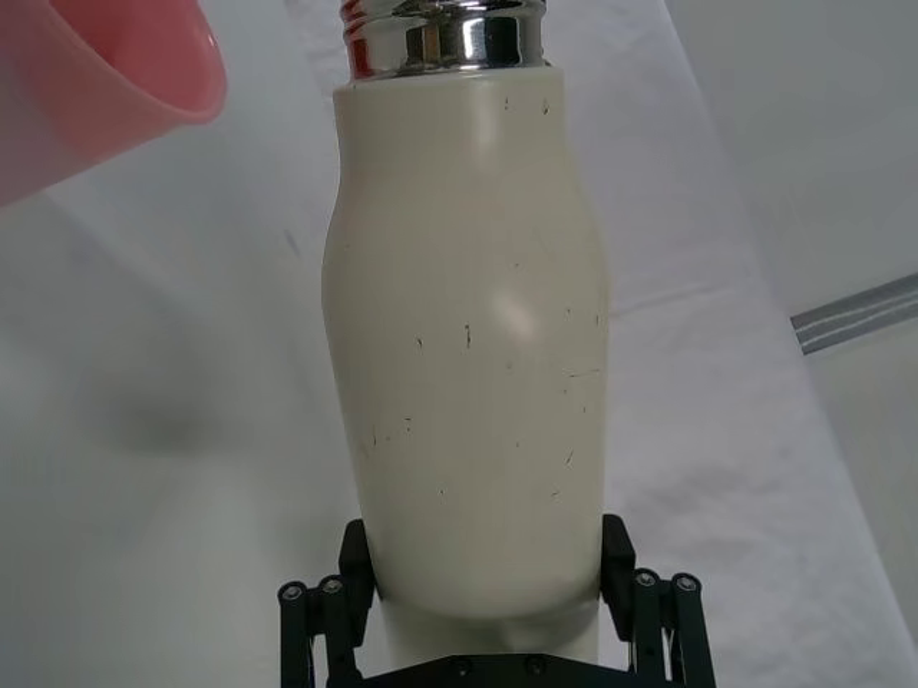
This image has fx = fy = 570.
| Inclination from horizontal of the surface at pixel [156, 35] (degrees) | 84 |
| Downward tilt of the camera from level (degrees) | 14 |
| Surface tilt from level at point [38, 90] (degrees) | 78 |
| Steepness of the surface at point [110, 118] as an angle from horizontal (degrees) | 82 |
